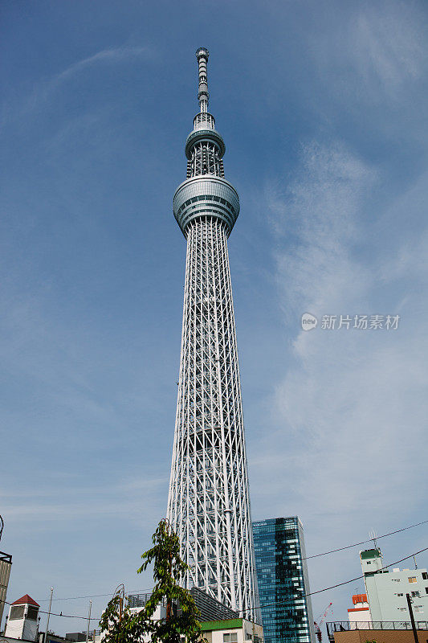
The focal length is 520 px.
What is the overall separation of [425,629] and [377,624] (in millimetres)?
29050

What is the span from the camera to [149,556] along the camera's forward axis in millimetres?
20969

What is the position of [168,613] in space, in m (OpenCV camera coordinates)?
(-1.77, 11.27, 20.23)

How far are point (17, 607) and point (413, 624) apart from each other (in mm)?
27506

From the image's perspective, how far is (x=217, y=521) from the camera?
67062 mm

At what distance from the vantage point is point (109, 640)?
21.7 metres

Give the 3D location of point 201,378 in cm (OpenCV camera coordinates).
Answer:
(-196, 862, 7981)

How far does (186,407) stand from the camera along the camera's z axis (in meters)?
78.3

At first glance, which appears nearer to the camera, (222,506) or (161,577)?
(161,577)

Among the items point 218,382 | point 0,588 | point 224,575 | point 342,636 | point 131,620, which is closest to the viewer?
point 131,620

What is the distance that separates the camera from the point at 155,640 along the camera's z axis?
1973cm

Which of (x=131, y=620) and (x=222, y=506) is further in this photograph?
(x=222, y=506)

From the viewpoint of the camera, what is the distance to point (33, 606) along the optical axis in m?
37.6

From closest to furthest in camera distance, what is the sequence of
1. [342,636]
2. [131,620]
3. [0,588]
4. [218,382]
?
[131,620] < [0,588] < [342,636] < [218,382]

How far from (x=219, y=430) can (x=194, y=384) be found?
27.8 ft

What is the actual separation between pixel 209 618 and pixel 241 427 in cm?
2961

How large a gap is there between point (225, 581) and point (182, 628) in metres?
47.8

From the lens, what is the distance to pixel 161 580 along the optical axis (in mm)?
20328

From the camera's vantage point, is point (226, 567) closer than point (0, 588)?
No

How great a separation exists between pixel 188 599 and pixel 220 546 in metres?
48.7

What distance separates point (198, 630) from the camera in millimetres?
20438

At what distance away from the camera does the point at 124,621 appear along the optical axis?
2127cm

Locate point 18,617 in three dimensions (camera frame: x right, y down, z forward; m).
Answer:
(-13.72, 20.81, 36.84)
